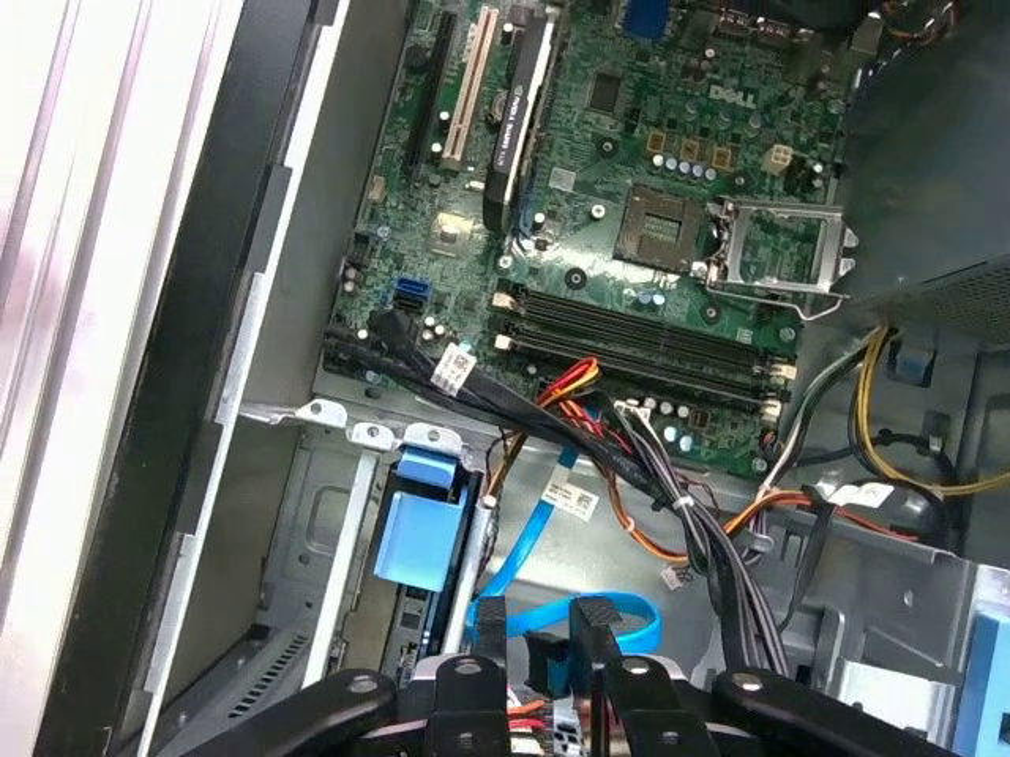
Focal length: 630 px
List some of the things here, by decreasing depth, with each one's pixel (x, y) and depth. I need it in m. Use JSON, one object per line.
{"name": "green motherboard", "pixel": [543, 186], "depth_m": 0.338}
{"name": "yellow cable", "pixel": [879, 341], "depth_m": 0.323}
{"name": "metal CPU socket bracket", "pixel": [813, 298], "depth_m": 0.318}
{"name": "blue flat cable", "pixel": [542, 513], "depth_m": 0.290}
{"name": "black cable bundle", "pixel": [393, 354], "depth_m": 0.276}
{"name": "black cable bundle", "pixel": [751, 637], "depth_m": 0.231}
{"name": "blue plastic drive latch", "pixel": [418, 540], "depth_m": 0.187}

